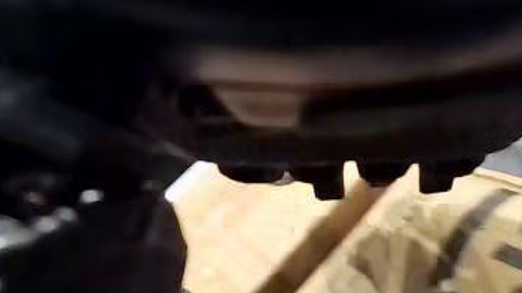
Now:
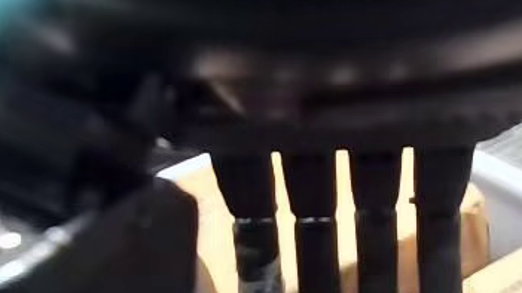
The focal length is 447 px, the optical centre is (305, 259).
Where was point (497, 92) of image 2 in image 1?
on the gripper
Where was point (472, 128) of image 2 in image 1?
on the gripper
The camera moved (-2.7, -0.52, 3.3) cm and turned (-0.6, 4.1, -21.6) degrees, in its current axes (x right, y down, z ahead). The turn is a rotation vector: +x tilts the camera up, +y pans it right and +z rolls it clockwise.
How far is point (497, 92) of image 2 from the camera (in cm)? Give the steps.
Match in image 1: it moves with the camera, so can't triangulate
Depth by eye ≈ 5.6 cm
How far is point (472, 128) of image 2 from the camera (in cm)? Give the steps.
Match in image 1: it moves with the camera, so can't triangulate
Depth by eye ≈ 6.4 cm
